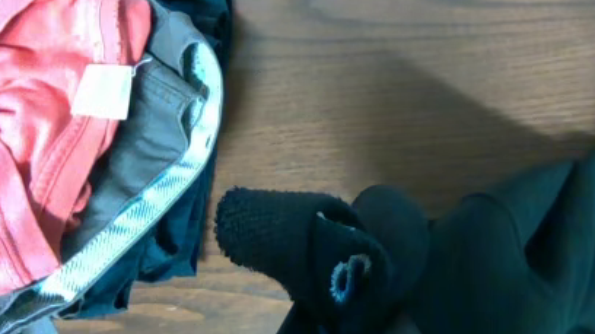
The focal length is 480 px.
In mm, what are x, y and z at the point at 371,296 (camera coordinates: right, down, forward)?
(13, 22, 81)

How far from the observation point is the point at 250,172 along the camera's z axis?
381 mm

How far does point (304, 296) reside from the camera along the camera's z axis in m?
0.083

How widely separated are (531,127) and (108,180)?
0.299 metres

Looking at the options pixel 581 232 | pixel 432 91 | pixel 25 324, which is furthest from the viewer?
pixel 432 91

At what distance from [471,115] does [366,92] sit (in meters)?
0.085

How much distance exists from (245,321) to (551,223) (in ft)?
0.739

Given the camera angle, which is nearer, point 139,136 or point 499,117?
point 139,136

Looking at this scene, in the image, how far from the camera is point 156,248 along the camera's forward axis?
33.0cm

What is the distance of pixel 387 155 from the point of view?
14.23 inches

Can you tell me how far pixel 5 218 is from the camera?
25.7 cm

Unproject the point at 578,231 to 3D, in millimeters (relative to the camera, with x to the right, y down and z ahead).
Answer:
(185, 43, 296)

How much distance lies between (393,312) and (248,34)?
0.367 meters

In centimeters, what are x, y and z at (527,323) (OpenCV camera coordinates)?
(14.1, 9.6, 28.3)

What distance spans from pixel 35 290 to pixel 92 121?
3.80 inches

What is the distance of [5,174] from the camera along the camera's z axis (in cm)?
26.6

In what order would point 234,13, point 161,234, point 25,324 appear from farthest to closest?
point 234,13 > point 161,234 > point 25,324

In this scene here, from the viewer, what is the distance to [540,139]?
0.340m

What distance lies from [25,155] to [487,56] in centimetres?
32.5

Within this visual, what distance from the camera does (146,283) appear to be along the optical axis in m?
0.376

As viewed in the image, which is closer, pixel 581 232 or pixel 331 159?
pixel 581 232

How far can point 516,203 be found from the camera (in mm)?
308

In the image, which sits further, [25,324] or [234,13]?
[234,13]
